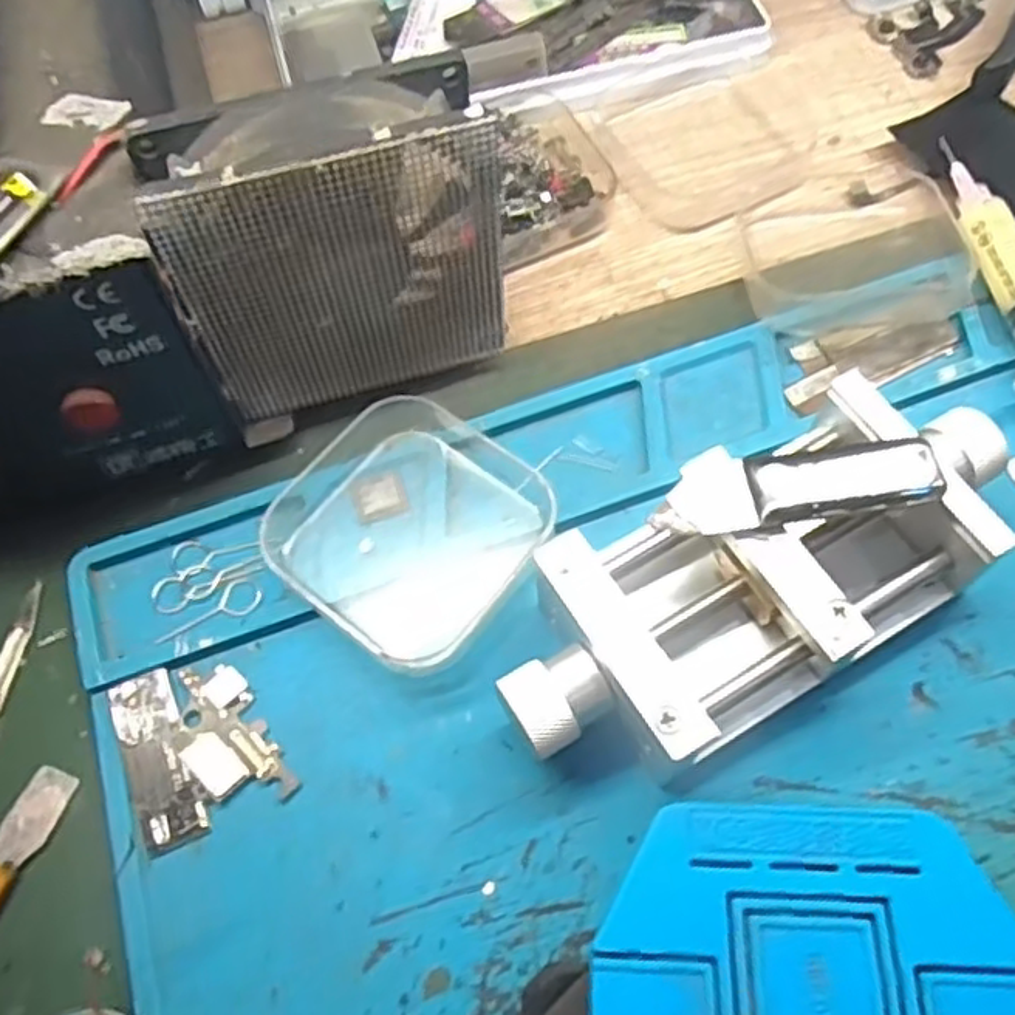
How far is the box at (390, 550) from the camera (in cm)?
23.6
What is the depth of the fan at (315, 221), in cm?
23.3
